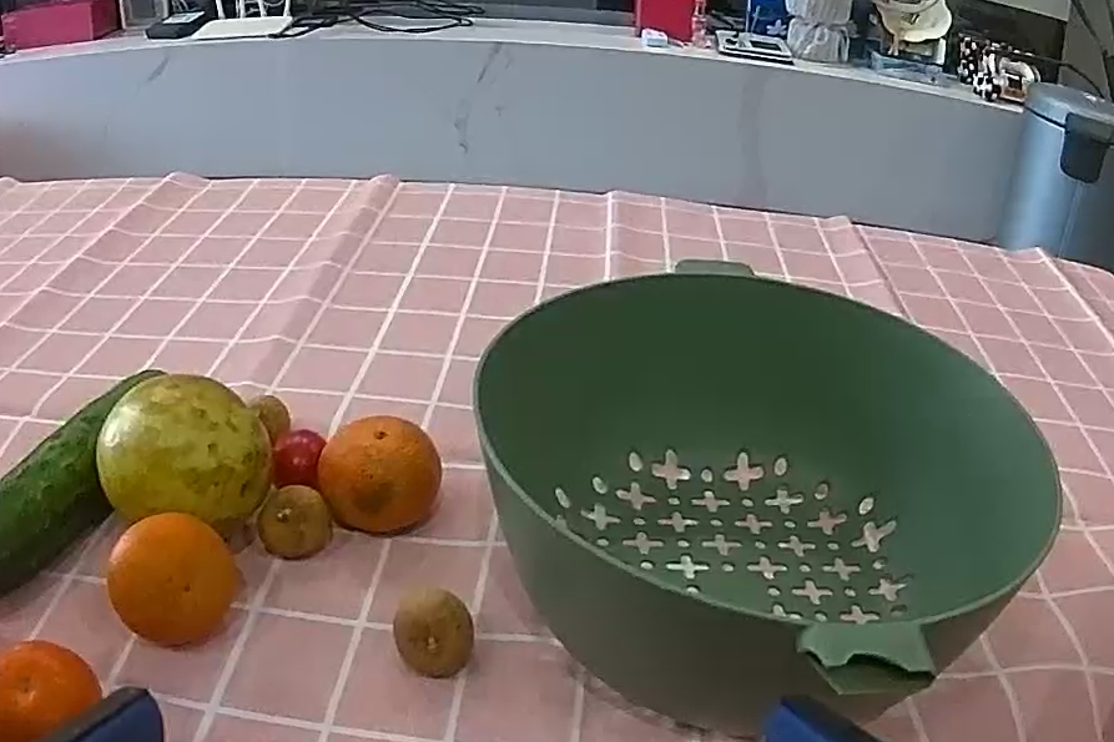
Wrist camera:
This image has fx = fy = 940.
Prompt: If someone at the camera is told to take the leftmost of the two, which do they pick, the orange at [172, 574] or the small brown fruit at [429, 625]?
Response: the orange

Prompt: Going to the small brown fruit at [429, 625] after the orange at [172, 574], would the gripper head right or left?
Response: right

